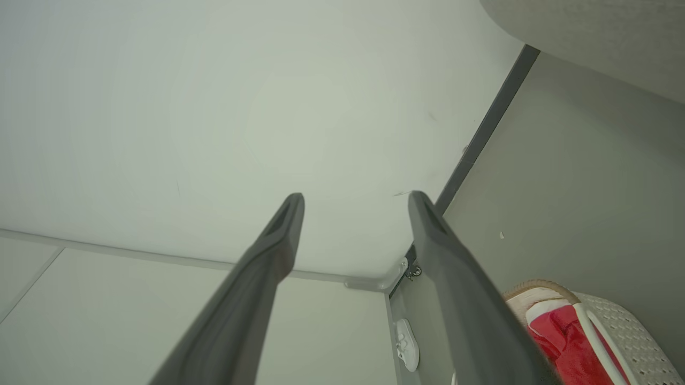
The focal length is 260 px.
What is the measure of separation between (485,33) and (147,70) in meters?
0.75

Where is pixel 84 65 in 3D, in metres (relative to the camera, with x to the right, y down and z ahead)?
(-0.552, -0.268, 0.543)

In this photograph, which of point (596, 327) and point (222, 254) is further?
point (222, 254)

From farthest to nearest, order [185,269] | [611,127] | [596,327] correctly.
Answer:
1. [185,269]
2. [611,127]
3. [596,327]

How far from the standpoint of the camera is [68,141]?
2.129ft

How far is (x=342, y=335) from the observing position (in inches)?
35.07

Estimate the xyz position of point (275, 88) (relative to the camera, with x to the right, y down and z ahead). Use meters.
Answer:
(-0.152, -0.236, 0.614)

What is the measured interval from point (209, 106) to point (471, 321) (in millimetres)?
702

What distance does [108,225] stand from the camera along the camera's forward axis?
834 millimetres

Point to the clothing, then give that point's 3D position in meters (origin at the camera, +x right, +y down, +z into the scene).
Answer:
(562,331), at (0.305, 0.196, 0.352)

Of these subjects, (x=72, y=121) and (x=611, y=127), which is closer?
(x=611, y=127)

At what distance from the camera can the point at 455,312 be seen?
0.215 ft

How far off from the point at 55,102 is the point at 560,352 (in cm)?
107.9

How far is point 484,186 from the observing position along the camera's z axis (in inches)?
28.08

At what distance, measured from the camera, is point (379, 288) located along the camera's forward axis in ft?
3.40

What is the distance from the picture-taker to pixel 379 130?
0.70m

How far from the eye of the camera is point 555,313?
1.190 ft

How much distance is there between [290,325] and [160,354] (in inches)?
14.60
